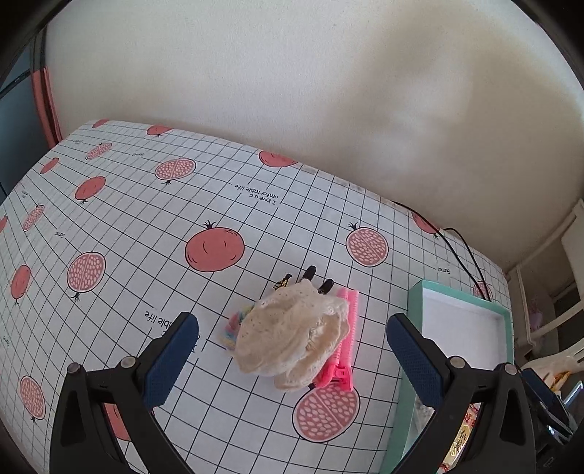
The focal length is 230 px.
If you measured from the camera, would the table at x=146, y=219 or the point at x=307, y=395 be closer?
The point at x=307, y=395.
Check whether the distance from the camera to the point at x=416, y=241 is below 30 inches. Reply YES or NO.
YES.
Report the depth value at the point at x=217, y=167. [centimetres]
33.4 centimetres.
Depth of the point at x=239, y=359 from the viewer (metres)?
0.141 metres.
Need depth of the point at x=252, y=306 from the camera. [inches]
8.0 inches.
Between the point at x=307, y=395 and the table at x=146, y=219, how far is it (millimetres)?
288 millimetres.
